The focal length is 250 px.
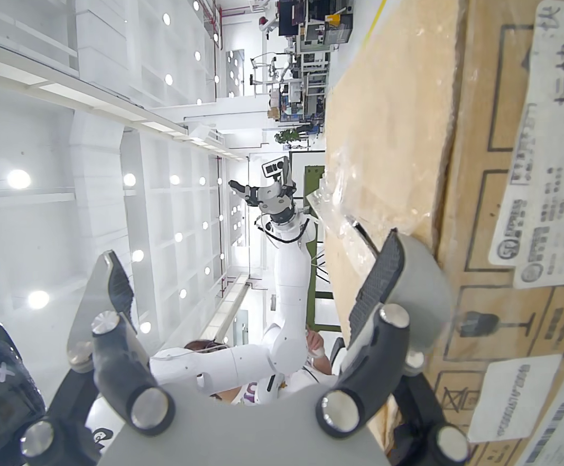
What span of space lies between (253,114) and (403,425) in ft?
19.348

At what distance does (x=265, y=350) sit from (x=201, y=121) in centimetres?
569.5

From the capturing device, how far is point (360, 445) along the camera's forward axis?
0.051m

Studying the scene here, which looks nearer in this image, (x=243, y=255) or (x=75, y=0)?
(x=75, y=0)

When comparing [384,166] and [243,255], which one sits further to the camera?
[243,255]

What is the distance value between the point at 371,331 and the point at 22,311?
4.034 m

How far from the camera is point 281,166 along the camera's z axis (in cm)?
58.2

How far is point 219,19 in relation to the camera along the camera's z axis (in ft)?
19.806

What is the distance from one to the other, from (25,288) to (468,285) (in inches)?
159.36

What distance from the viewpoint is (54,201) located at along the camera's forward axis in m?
2.952

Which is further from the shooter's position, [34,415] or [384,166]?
[34,415]

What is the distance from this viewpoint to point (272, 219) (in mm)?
594

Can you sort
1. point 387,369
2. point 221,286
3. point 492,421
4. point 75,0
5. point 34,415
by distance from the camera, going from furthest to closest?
point 221,286
point 75,0
point 34,415
point 492,421
point 387,369

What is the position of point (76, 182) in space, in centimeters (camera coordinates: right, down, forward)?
(-298.3, -74.5, 328.2)

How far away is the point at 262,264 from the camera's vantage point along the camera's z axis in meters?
6.624

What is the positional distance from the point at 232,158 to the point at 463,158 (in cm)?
744.1

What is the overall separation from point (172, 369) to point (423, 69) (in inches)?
23.81

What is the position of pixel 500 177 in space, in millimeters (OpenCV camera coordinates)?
(58, -15, 69)

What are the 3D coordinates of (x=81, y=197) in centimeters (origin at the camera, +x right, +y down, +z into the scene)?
(-295.9, -53.1, 335.0)

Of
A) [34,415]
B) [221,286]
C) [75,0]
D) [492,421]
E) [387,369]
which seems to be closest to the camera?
[387,369]

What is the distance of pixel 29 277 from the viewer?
2.638 meters

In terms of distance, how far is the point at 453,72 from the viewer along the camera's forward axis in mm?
67

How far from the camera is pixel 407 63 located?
9.3 centimetres
